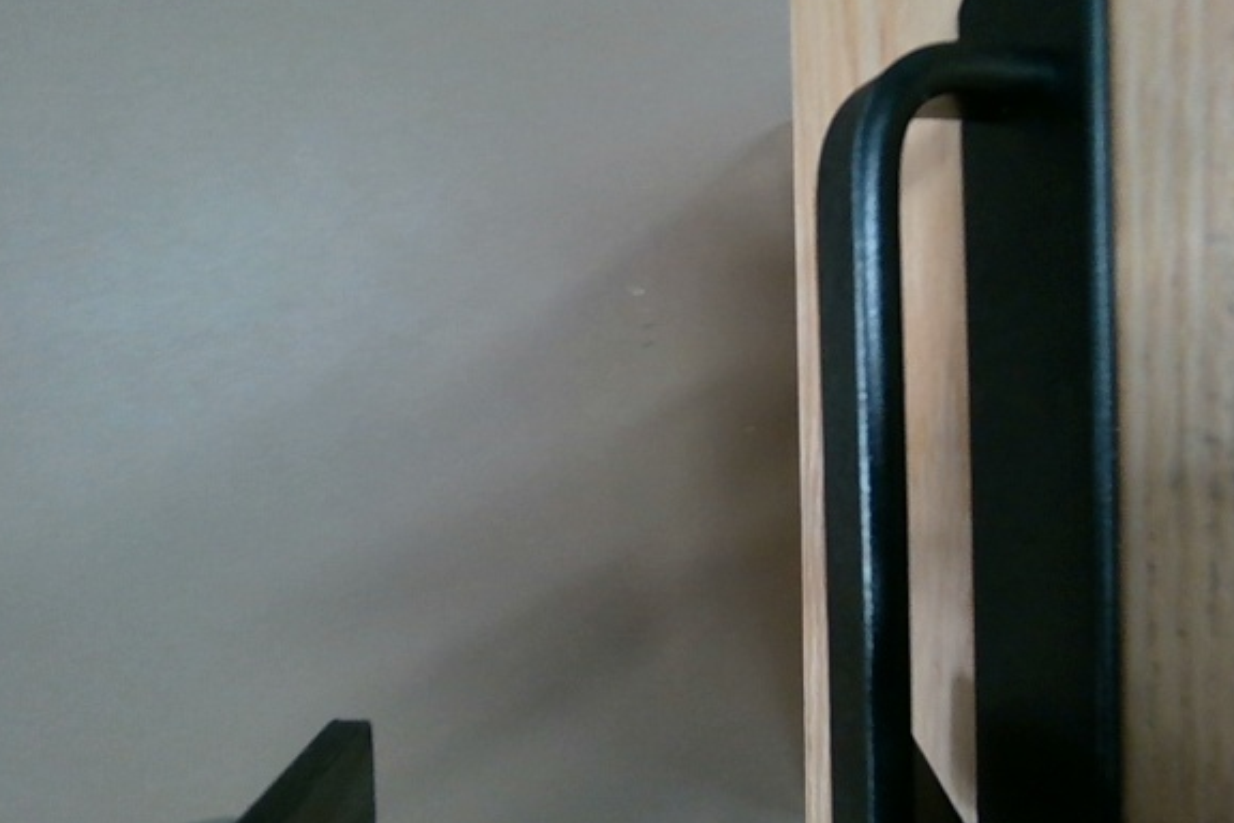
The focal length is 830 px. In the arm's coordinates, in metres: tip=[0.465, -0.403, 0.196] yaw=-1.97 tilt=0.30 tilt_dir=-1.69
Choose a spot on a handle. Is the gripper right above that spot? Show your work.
Handle: at (858, 549)
Spot straight below the gripper: (510, 522)
Error right in the picture ≈ 0.019 m
Error up in the picture ≈ 0.042 m (measured in the arm's xy plane; from this camera angle, the point appears below the landing spot)
Picture right, in the arm's axes = (cos(yaw), sin(yaw)) = (cos(-1.97), sin(-1.97)) = (-0.389, -0.921)
Picture up, in the arm's axes = (-sin(yaw), cos(yaw)) = (0.921, -0.389)
Move = error right × picture right + error up × picture up = 0.019 × (-0.389, -0.921) + 0.042 × (0.921, -0.389) = (0.031, -0.034) m
Goal = tip + move = (0.465, -0.403) + (0.031, -0.034) = (0.496, -0.437) m
Length of the move = √(0.031² + (-0.034)²) = 0.046 m
Lined up (within 0.02 m)? 0.046 ≥ 0.02, so no
